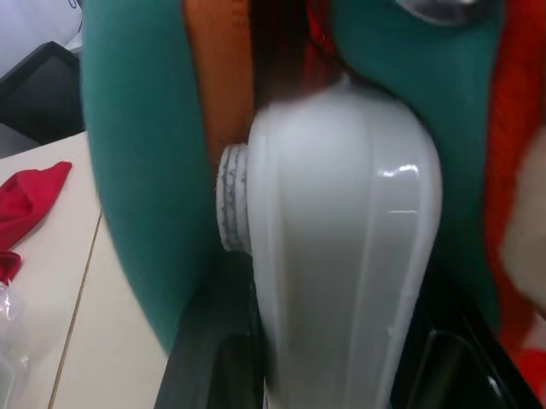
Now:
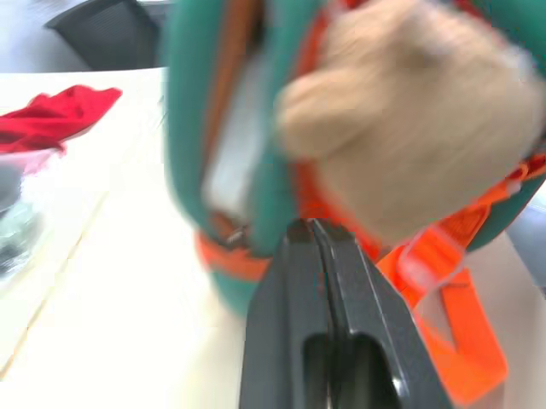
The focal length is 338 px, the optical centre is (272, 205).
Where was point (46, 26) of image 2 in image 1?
out of view
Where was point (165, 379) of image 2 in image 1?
out of view
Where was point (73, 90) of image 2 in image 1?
[16, 179]
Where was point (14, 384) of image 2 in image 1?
out of view
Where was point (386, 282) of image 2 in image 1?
on the gripper
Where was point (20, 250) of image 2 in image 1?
out of view
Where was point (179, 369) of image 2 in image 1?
out of view
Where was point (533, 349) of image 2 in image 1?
out of view
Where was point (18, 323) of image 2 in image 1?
out of view
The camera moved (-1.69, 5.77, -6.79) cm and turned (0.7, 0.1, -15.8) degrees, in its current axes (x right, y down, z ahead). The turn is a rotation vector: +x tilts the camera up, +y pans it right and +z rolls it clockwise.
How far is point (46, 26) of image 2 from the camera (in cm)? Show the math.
In image 1: out of view, so can't triangulate
Depth ≈ 76.8 cm
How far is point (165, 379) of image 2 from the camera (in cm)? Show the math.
In image 1: out of view, so can't triangulate
Depth ≈ 23.3 cm
